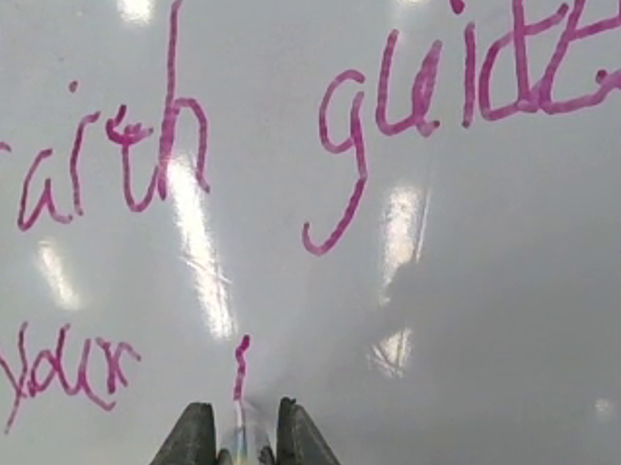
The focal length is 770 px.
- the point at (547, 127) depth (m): 0.175
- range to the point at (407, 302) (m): 0.194
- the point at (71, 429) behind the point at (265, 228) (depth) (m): 0.041
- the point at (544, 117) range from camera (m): 0.176
